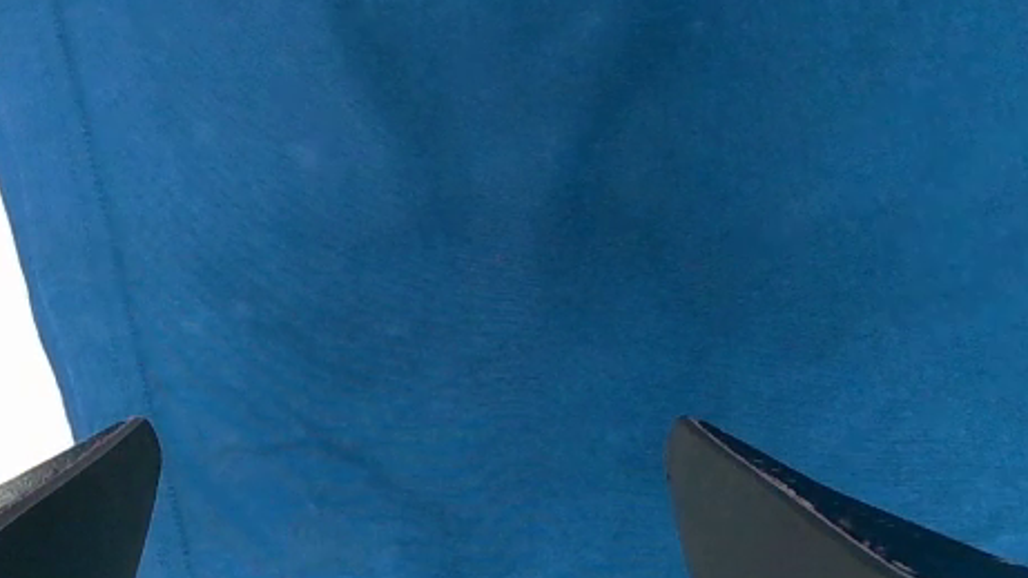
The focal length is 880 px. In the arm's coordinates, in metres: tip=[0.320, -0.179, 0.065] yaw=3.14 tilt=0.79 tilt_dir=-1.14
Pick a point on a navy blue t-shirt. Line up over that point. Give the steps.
Navy blue t-shirt: at (449, 141)
Spot straight below the gripper: (501, 377)
Gap right in the image: about -0.012 m
Gap up in the image: about 0.051 m
Image right, in the arm's axes = (cos(yaw), sin(yaw)) = (cos(3.14), sin(3.14)) = (-1.000, 0.002)
Image up, in the arm's axes = (-sin(yaw), cos(yaw)) = (-0.002, -1.000)
Move = gap right * image right + gap up * image up = -0.012 * (-1.000, 0.002) + 0.051 * (-0.002, -1.000) = (0.012, -0.051) m
New position = tip + move = (0.320, -0.179) + (0.012, -0.051) = (0.332, -0.230) m
Length of the move = sqrt(0.012^2 + (-0.051)^2) = 0.052 m
Lined up before the move (within 0.02 m)? 0.052 >= 0.02, so no
